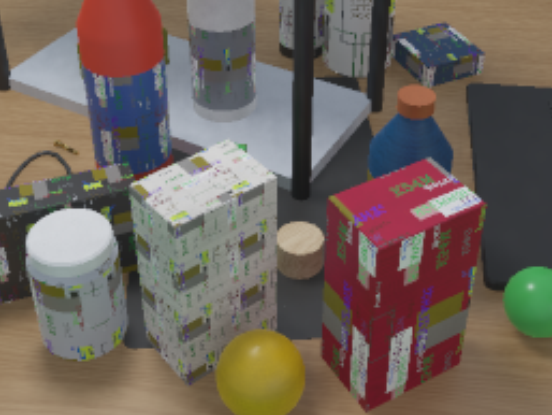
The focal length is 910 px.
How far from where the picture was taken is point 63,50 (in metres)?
1.09

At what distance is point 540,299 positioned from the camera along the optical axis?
73.3cm

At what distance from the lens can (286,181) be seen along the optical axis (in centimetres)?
90.7

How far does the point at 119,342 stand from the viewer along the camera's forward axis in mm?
755

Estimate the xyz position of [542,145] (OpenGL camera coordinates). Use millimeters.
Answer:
(276, 67, -949)

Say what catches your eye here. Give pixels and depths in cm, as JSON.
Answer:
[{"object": "cylinder", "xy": [299, 250], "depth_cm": 80.1}, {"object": "ball", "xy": [260, 375], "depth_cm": 66.4}, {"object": "jar", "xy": [353, 9], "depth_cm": 100.4}]

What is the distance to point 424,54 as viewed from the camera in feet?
3.46

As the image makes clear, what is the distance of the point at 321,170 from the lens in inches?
36.83

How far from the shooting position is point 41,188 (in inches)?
30.15

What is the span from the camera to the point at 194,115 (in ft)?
3.23

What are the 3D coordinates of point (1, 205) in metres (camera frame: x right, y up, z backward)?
(-0.227, 0.003, -0.749)
